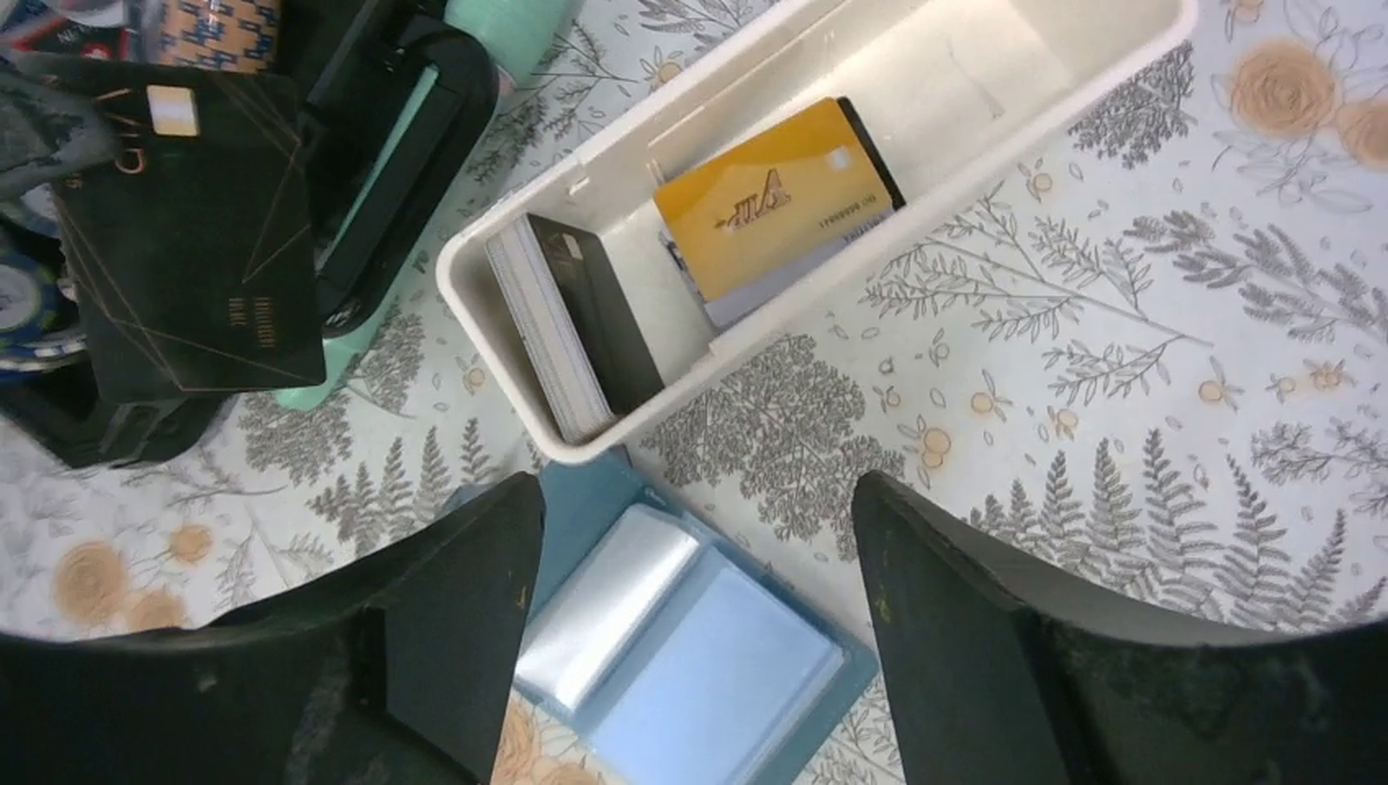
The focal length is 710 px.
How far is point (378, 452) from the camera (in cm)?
32.4
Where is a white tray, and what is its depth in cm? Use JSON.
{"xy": [966, 74], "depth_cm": 29.9}
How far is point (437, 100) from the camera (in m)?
0.275
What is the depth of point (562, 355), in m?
0.259
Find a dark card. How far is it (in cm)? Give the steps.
Position in the image: (185, 216)
Endpoints: (157, 67), (193, 395)
Apparent size = sqrt((193 - 157)**2 + (395 - 67)**2) = 330 px
Physical size ~ 8.2 cm
Distance from the camera = focal length * physical size / apparent size = 710 * 8.2 / 330 = 17.6 cm
